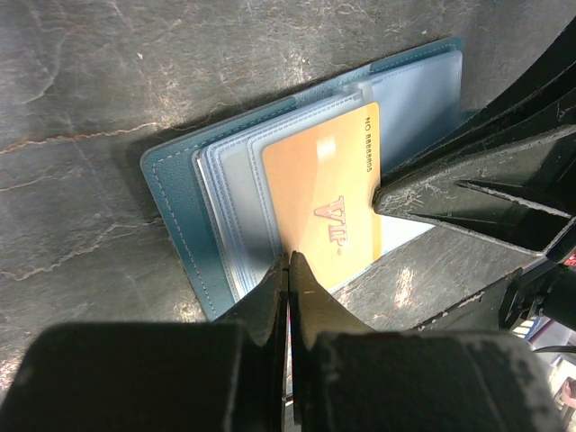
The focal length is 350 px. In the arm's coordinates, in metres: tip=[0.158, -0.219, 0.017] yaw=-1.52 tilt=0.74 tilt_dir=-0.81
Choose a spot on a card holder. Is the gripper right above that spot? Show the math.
Card holder: at (171, 173)
Where the gripper would land: (273, 252)
Offset right in the picture ≈ -0.042 m
Offset up in the picture ≈ 0.045 m
Picture right, in the arm's axes = (cos(yaw), sin(yaw)) = (cos(-1.52), sin(-1.52)) = (0.051, -0.999)
Picture up, in the arm's axes = (-sin(yaw), cos(yaw)) = (0.999, 0.051)
Move = offset right × picture right + offset up × picture up = -0.042 × (0.051, -0.999) + 0.045 × (0.999, 0.051) = (0.043, 0.044) m
Goal = tip + move = (0.158, -0.219) + (0.043, 0.044) = (0.201, -0.175) m
Length of the move = √(0.043² + 0.044²) = 0.062 m
Lined up (within 0.02 m)? 0.062 ≥ 0.02, so no
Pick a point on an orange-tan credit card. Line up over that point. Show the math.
Orange-tan credit card: at (322, 170)
Where the gripper would land: (273, 252)
Offset right in the picture ≈ 0.017 m
Offset up in the picture ≈ 0.038 m
Picture right, in the arm's axes = (cos(yaw), sin(yaw)) = (cos(-1.52), sin(-1.52)) = (0.051, -0.999)
Picture up, in the arm's axes = (-sin(yaw), cos(yaw)) = (0.999, 0.051)
Move = offset right × picture right + offset up × picture up = 0.017 × (0.051, -0.999) + 0.038 × (0.999, 0.051) = (0.039, -0.015) m
Goal = tip + move = (0.158, -0.219) + (0.039, -0.015) = (0.197, -0.234) m
Length of the move = √(0.039² + (-0.015)²) = 0.042 m
Lined up to begin with (within 0.02 m)? 0.042 ≥ 0.02, so no
